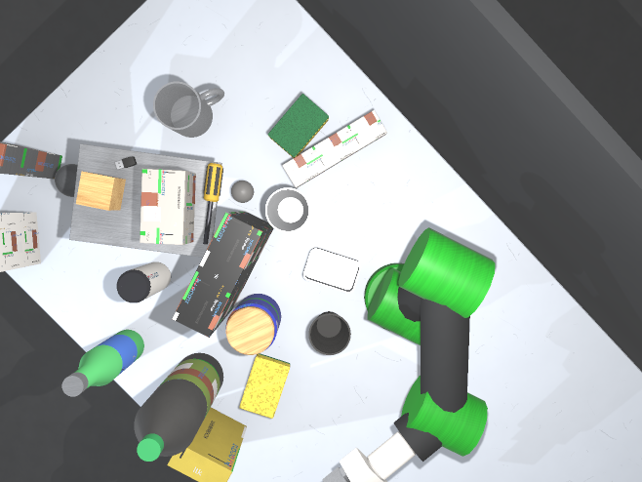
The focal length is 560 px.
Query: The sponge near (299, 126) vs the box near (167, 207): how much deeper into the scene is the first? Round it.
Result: Estimated 14 cm.
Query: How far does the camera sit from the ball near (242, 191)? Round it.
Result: Looks like 97 cm.
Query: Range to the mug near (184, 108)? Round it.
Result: I'd estimate 100 cm.
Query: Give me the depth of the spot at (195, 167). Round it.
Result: About 90 cm from the camera.
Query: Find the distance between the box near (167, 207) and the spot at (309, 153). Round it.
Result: It comes to 27 cm.
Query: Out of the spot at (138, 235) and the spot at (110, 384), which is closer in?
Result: The closer one is the spot at (138, 235).
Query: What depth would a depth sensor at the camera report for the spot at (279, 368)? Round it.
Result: Looks like 101 cm.
